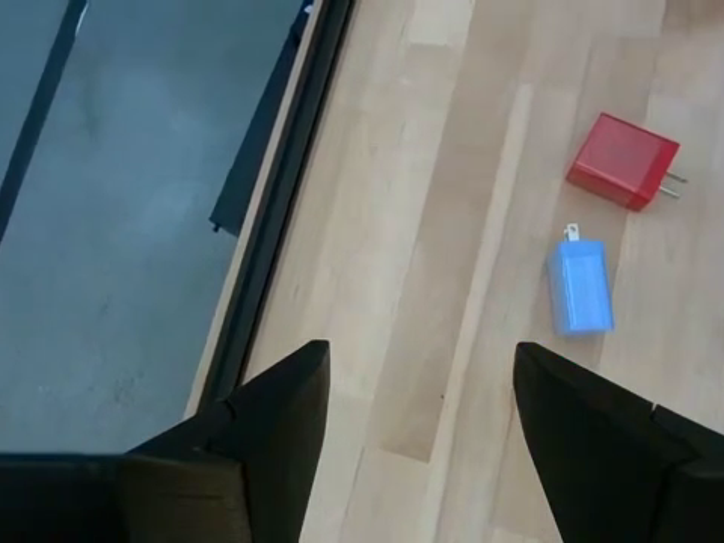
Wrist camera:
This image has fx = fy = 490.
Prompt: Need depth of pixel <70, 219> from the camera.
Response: Around 1.456 meters.

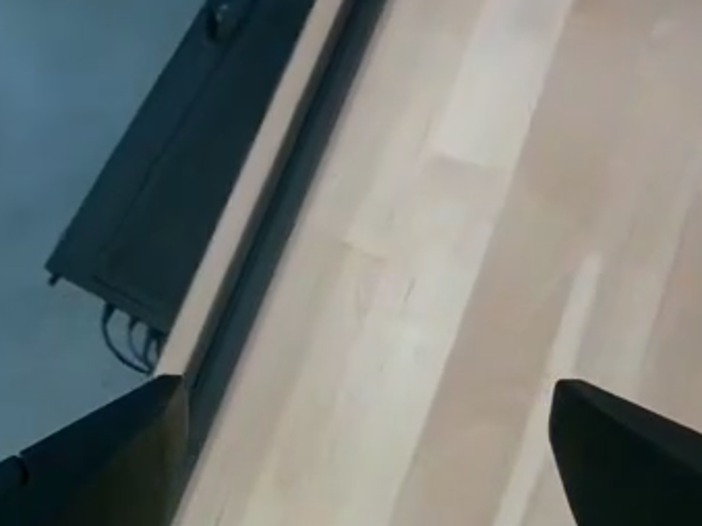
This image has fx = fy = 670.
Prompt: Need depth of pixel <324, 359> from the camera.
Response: Around 0.342 meters.

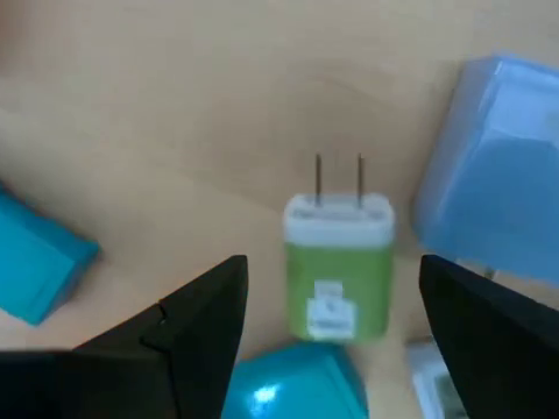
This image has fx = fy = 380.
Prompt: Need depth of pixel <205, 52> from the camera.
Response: Around 0.125 meters.

